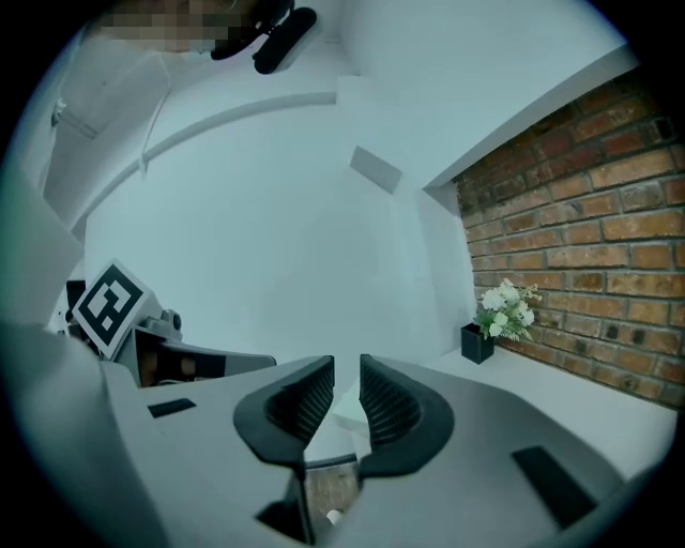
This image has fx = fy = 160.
I want to know how far pixel (457, 348) is from the camera.
a: 113.4 centimeters
b: 57.2 centimeters
c: 14.6 centimeters
d: 28.8 centimeters
Answer:
b
How far is pixel (279, 214) located from pixel (326, 188)?
a: 24.2 centimeters
b: 79.7 centimeters
c: 44.0 centimeters
Answer:
a
Pixel (257, 232): more than 100 centimeters from the lens or not?
a: No
b: Yes
Answer:
a
